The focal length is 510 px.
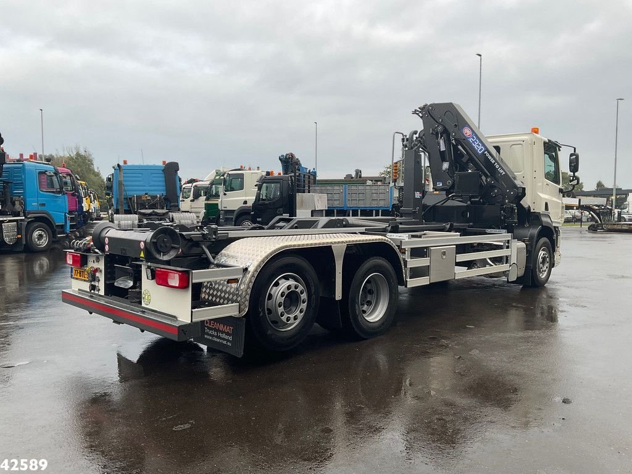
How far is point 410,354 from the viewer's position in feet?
17.8

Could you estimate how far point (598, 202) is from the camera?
34.8 m

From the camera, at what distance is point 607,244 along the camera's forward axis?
21.0 metres

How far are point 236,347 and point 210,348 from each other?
115 centimetres

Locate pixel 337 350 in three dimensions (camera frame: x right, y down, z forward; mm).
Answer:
(239, 1244, 5527)

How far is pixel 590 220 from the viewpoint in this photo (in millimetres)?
50281

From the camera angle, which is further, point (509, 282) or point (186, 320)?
point (509, 282)

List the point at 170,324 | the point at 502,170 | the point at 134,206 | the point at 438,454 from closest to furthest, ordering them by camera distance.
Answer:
the point at 438,454 → the point at 170,324 → the point at 502,170 → the point at 134,206

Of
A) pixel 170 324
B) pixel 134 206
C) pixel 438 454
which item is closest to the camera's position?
pixel 438 454

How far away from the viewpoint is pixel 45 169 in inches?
663

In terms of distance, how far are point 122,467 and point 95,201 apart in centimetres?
3398

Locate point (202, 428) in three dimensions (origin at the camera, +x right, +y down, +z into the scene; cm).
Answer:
(-82, 139, 366)

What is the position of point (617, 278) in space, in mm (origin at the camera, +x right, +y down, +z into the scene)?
(6653, 906, 11164)

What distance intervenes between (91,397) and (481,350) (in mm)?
3947

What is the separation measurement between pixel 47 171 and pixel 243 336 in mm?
15191

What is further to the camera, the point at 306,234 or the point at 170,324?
the point at 306,234

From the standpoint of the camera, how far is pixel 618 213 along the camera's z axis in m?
37.4

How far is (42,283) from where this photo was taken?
1004 centimetres

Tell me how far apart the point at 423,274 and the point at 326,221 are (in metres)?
1.51

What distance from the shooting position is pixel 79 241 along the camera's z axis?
5.83m

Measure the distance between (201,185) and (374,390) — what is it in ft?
66.1

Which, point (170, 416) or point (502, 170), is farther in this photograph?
point (502, 170)

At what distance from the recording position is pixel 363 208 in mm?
22500
